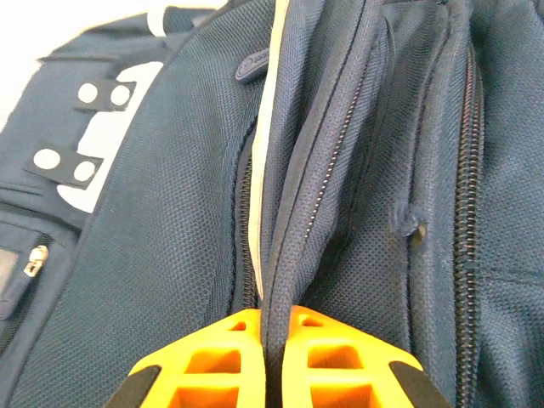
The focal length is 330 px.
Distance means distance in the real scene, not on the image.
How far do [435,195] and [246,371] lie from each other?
6.4 cm

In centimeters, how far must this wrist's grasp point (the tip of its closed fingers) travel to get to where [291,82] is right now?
7.1

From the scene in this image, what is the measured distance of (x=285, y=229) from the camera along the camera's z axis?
0.251 feet

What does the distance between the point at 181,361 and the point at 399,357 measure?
0.042 m

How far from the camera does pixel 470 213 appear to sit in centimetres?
9.1

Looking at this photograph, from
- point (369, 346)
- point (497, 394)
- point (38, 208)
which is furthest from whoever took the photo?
point (38, 208)

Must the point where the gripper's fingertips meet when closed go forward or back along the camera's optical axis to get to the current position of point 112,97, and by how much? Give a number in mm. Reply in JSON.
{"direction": "forward", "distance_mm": 148}

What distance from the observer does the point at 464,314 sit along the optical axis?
0.082 meters

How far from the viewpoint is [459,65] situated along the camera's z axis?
102 millimetres

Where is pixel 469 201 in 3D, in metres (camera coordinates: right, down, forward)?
(0.056, 0.000, 0.091)

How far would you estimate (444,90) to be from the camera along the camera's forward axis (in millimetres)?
97

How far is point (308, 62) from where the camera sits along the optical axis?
100mm

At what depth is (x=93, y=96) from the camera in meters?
0.246

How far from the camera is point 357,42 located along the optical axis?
0.287ft

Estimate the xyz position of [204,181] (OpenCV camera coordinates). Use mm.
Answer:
(-25, -8, 128)

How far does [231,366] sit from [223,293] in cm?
3.8

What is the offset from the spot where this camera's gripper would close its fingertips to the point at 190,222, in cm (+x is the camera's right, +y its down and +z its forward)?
(-3.0, -2.7, 3.0)

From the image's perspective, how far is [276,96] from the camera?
0.321ft

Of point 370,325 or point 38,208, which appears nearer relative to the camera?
point 370,325

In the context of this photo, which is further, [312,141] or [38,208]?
[38,208]

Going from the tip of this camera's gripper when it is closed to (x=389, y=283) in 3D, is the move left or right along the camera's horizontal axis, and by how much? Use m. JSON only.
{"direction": "right", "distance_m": 0.030}

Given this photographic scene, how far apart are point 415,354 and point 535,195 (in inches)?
2.67

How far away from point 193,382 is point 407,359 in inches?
1.57

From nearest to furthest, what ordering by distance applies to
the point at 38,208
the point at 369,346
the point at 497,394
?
1. the point at 369,346
2. the point at 497,394
3. the point at 38,208

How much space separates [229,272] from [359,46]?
0.254ft

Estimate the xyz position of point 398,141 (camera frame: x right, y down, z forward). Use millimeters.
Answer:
(38, -17, 96)

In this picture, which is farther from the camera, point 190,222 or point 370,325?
point 190,222
